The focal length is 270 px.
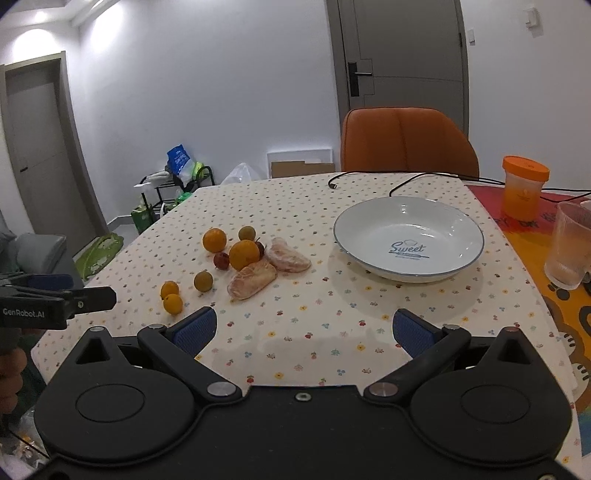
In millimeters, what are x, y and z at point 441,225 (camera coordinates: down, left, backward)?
(-30, -211, -384)

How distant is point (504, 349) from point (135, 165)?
2.685m

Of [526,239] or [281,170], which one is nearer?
[526,239]

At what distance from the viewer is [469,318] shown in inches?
9.84

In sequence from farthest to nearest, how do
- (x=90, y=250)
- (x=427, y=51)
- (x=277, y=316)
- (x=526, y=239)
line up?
1. (x=90, y=250)
2. (x=427, y=51)
3. (x=526, y=239)
4. (x=277, y=316)

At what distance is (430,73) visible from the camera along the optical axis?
4.513ft

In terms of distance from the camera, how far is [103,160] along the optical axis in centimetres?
211.8

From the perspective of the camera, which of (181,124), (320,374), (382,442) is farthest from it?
(181,124)

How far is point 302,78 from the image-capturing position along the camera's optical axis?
1565mm

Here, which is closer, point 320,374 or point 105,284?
point 320,374

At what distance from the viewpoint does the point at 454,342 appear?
0.247ft

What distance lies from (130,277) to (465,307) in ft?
1.585

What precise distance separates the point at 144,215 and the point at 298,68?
1701mm

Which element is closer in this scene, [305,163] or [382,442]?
[382,442]

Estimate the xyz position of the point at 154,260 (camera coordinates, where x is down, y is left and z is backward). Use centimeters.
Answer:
(2.7, 25.7, -42.9)

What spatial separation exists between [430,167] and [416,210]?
0.469 metres

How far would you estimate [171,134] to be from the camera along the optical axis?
6.252ft

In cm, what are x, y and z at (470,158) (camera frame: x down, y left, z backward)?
(-27.2, -52.8, -72.8)

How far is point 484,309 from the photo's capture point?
254mm

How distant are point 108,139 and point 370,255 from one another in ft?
8.895

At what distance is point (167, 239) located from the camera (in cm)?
49.1

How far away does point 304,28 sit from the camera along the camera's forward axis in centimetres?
137.0

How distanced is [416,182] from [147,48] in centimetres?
225.9
